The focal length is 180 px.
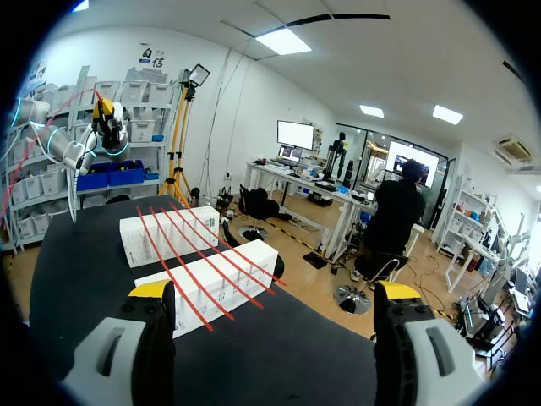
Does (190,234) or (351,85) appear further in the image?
(351,85)

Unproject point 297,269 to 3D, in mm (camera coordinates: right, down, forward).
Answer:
(219, 613, 1673)

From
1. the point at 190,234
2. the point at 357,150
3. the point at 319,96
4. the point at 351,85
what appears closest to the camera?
the point at 190,234

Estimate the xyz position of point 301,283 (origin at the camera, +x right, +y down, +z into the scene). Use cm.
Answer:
(23.9, 69.1, 149.2)

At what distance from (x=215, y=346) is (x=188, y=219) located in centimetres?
30.6

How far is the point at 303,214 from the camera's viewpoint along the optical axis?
323.6 cm

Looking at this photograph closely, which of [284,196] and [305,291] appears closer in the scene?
[305,291]

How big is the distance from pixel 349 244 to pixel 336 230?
581mm

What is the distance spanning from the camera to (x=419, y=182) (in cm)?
117.7

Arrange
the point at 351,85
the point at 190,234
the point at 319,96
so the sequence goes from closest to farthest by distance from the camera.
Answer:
1. the point at 190,234
2. the point at 351,85
3. the point at 319,96

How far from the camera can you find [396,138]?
4.38 m

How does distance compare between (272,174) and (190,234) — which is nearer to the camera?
(190,234)

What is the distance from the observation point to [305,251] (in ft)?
6.61

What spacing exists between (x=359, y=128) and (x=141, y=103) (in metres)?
5.93

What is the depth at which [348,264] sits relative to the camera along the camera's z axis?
188.3 centimetres

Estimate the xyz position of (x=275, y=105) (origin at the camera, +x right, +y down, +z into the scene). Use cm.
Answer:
(0.7, -208.6, 323.8)

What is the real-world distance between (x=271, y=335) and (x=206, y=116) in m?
2.78

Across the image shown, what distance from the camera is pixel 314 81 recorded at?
3.03 meters

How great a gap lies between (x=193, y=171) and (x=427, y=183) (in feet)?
10.20

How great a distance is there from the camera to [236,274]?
0.28m

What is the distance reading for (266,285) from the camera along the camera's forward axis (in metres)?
0.39

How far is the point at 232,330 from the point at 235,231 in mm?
1953

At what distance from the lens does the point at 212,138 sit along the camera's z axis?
2.54 m
